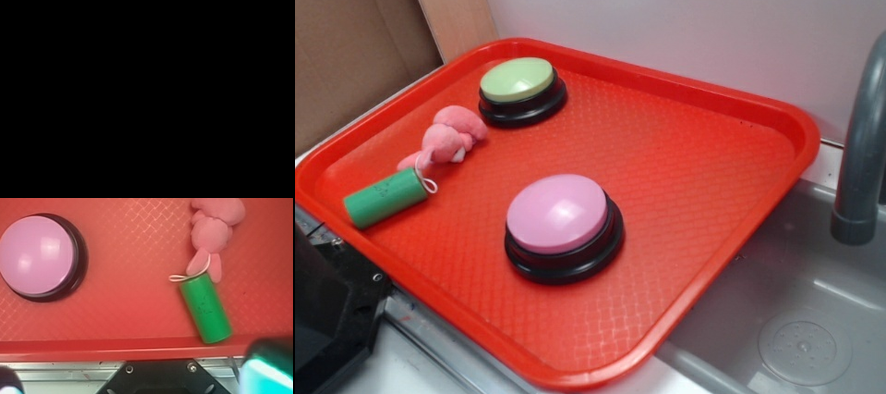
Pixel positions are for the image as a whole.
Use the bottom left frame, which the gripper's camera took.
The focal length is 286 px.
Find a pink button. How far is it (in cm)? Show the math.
Position in the image: (39, 254)
Endpoints: (41, 214), (41, 300)
Size in the image = 300 - 214 = 86 px
Physical size ≈ 7.8 cm
Depth = focal length · physical size / size in the image = 286 · 7.8 / 86 = 25.9 cm
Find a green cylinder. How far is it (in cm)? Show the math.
Position in the image: (207, 308)
Endpoints: (193, 275), (225, 338)
Size in the image = √((225 - 193)² + (338 - 275)²) = 71 px
Physical size ≈ 6.5 cm
Depth = focal length · physical size / size in the image = 286 · 6.5 / 71 = 26.2 cm
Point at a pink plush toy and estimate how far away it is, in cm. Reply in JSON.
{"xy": [211, 226], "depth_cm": 25.4}
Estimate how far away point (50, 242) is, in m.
0.252
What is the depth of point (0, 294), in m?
0.281
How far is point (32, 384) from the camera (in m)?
0.279
